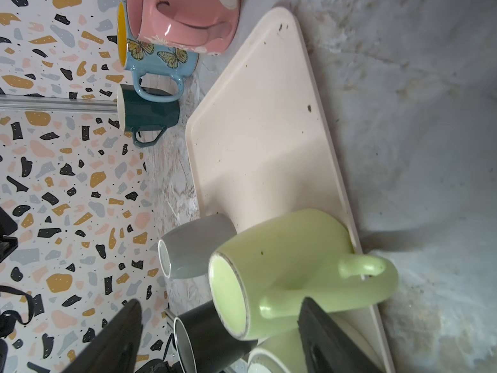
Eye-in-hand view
Operator: A box must be placed so both the pale green mug @ column 289, row 259 and the dark green cup are to its right in the image. Which one should it sit just beside, the pale green mug @ column 289, row 259 or the dark green cup?
[A] the pale green mug [B] the dark green cup
Robot: [B] the dark green cup
Operator: Would the test x < width / 2 evaluate to true for the dark green cup?
[A] no [B] yes
Robot: [B] yes
Operator: To focus on the pink mug @ column 200, row 32 instead of the dark green cup, should a photographer set the lens nearer or farther?
[A] farther [B] nearer
Robot: [B] nearer
Operator: Seen from the camera, does reaching the pale green mug @ column 289, row 259 from its left put the hand between the pink mug @ column 200, row 32 and the pale green mug @ column 289, row 259?
[A] yes [B] no
Robot: [A] yes
Operator: A helper must lay a rope straight from the camera to one object. Which requires the shortest rope, the pale green mug @ column 289, row 259 or the pink mug @ column 200, row 32?
[A] the pink mug [B] the pale green mug
Robot: [B] the pale green mug
Operator: Would the camera flash's light be weaker by the time it reached the blue butterfly mug @ column 145, row 58 than at the pale green mug @ column 289, row 259?
[A] no [B] yes
Robot: [B] yes
